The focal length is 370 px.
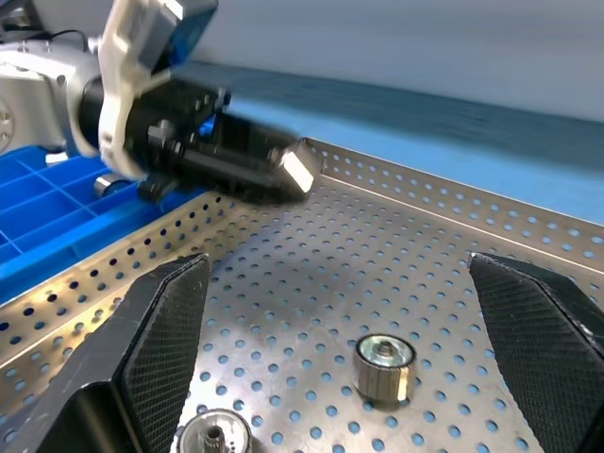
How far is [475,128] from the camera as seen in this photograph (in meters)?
0.479

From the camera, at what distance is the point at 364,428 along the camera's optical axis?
20.2cm

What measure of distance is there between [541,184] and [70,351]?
435 millimetres

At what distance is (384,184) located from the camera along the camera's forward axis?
1.225ft

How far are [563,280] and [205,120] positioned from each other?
19.9 centimetres

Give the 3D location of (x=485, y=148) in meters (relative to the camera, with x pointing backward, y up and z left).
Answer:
(-0.437, 0.095, -0.218)

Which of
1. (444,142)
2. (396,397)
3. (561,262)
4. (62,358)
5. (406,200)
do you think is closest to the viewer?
(396,397)

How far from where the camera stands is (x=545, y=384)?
0.230 feet

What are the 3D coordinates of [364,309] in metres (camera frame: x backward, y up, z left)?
(-0.265, -0.057, -0.046)

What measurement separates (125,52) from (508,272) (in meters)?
0.187

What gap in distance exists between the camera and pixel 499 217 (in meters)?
0.320

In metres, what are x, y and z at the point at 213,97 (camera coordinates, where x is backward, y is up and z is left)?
(-0.225, 0.080, 0.053)

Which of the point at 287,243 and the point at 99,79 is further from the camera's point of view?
the point at 287,243

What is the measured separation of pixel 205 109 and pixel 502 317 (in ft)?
0.628

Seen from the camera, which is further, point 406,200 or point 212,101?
point 406,200

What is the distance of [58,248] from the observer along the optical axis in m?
0.239

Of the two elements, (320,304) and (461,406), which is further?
(320,304)

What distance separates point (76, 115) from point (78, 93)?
0.013 meters

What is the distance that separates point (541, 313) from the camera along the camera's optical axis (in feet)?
0.236

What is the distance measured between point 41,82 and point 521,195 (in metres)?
0.396

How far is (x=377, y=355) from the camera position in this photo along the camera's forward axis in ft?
0.675

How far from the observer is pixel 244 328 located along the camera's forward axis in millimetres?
256

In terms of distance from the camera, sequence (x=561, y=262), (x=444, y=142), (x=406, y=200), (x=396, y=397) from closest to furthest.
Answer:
(x=396, y=397)
(x=561, y=262)
(x=406, y=200)
(x=444, y=142)
